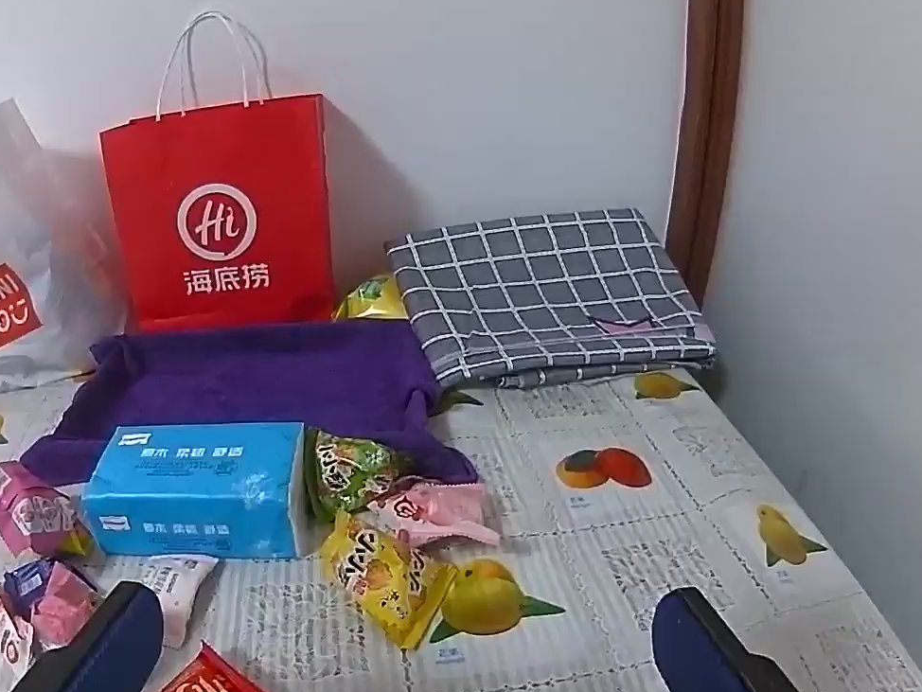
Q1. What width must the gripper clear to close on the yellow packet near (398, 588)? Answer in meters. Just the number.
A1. 0.046

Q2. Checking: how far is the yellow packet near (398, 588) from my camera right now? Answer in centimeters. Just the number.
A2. 33.3

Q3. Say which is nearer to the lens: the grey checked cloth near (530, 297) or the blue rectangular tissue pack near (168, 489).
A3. blue rectangular tissue pack

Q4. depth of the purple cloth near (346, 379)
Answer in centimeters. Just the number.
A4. 57.5

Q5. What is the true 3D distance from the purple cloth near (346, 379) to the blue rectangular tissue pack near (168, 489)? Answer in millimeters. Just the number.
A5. 250

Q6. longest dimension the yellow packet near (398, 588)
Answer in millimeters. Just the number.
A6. 84

